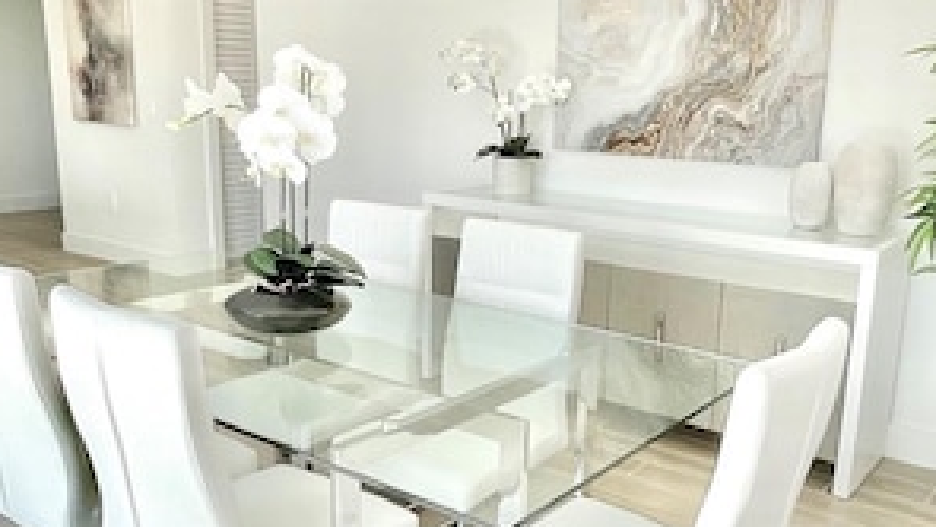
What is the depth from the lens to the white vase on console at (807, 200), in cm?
306.6
